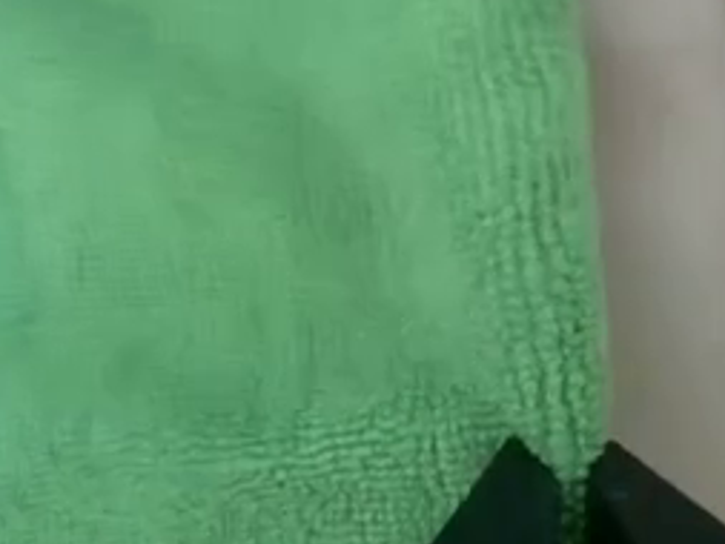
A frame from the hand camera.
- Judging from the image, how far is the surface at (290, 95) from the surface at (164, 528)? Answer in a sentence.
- The Euclidean distance from the surface at (290, 95) to the surface at (164, 528) measures 0.070 m.
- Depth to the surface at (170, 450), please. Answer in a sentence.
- Relative to the camera, the surface at (170, 450) sits at a depth of 0.150 m.
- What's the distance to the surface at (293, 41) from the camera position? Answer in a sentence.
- Relative to the camera, the surface at (293, 41) sits at a depth of 0.147 m.
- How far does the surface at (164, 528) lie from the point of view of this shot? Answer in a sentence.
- The surface at (164, 528) appears at a camera distance of 0.149 m.
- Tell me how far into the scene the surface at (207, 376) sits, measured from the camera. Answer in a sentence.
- The range from the camera to the surface at (207, 376) is 0.149 m.
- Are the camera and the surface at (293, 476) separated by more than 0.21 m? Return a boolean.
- False
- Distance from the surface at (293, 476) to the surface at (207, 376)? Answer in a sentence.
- The distance of the surface at (207, 376) from the surface at (293, 476) is about 0.022 m.
